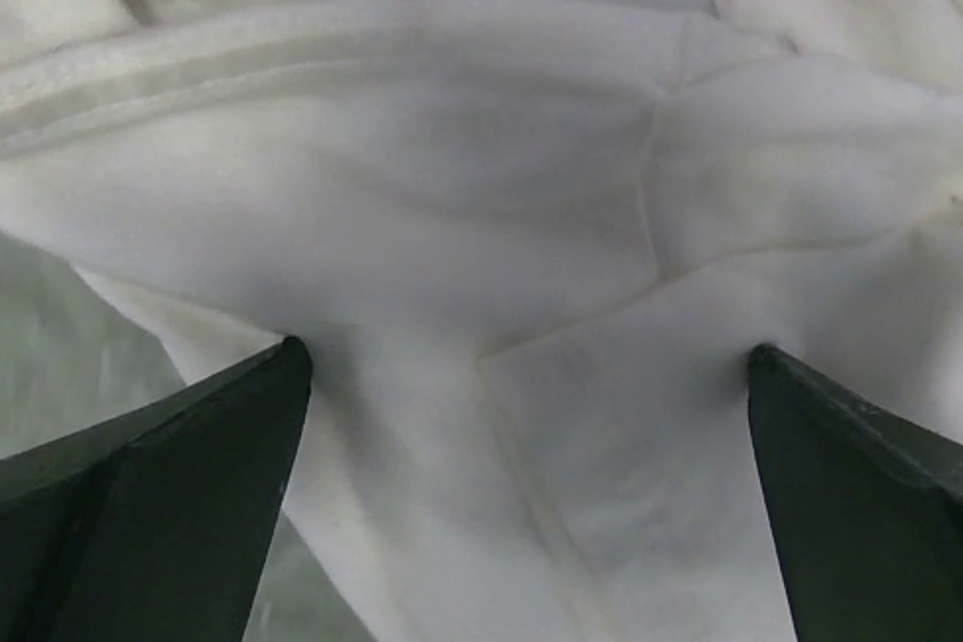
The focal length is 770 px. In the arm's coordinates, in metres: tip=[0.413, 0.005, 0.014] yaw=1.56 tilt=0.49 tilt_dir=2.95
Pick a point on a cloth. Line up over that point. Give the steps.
Cloth: at (830, 97)
Where the gripper would land: (523, 360)
Gap right in the picture ≈ 0.053 m
Gap up in the picture ≈ 0.050 m
Picture right, in the arm's axes = (cos(yaw), sin(yaw)) = (cos(1.56), sin(1.56)) = (0.011, 1.000)
Picture up, in the arm's axes = (-sin(yaw), cos(yaw)) = (-1.000, 0.011)
Move = gap right × picture right + gap up × picture up = 0.053 × (0.011, 1.000) + 0.050 × (-1.000, 0.011) = (-0.049, 0.054) m
Target = tip + move = (0.413, 0.005) + (-0.049, 0.054) = (0.364, 0.059) m
Length of the move = √((-0.049)² + 0.054²) = 0.073 m
Lined up before the move (within 0.02 m)? 0.073 ≥ 0.02, so no
